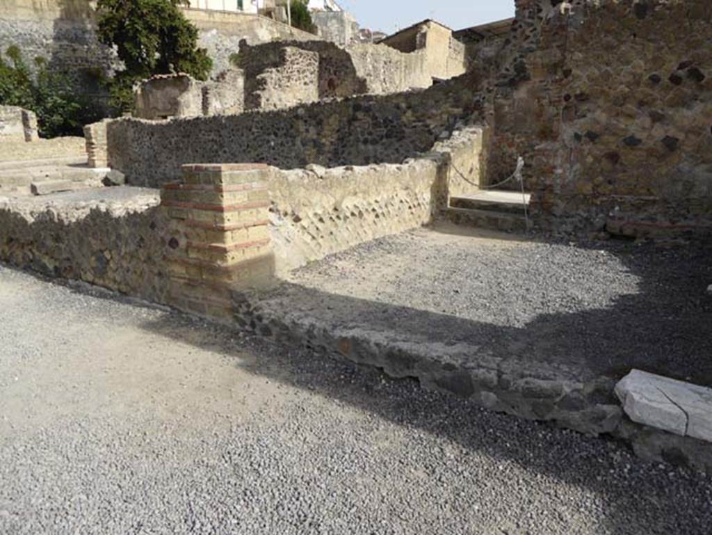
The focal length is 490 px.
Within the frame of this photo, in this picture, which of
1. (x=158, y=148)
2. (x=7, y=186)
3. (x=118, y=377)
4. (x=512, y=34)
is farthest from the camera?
(x=158, y=148)

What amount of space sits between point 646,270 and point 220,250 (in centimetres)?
359

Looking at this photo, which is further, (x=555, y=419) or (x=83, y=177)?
(x=83, y=177)

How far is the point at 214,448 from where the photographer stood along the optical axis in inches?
87.0

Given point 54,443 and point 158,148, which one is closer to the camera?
point 54,443

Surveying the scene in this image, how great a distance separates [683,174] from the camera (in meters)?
5.13

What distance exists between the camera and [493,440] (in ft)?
7.07

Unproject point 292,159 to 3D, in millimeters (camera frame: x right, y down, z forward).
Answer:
(-1476, -2501, 11398)

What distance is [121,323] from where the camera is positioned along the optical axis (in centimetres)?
373

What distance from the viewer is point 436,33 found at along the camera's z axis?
20.1 meters

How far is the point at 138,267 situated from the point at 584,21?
5314 millimetres

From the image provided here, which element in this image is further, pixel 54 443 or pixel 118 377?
pixel 118 377

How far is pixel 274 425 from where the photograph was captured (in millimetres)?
2363

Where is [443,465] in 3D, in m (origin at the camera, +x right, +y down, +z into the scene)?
(0.36, 0.82, 2.04)

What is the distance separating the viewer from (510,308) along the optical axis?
3340mm

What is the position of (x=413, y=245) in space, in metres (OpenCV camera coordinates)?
(0.63, -0.24, 5.37)

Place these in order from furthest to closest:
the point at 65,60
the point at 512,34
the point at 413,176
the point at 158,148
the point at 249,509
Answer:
1. the point at 65,60
2. the point at 158,148
3. the point at 512,34
4. the point at 413,176
5. the point at 249,509

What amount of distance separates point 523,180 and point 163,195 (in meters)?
6.18

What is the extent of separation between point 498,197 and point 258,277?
188 inches

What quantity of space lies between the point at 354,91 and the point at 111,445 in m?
15.5

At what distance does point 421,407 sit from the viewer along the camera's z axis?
7.96 feet

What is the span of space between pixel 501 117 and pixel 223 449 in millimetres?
8057

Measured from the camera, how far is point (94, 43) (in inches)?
1196
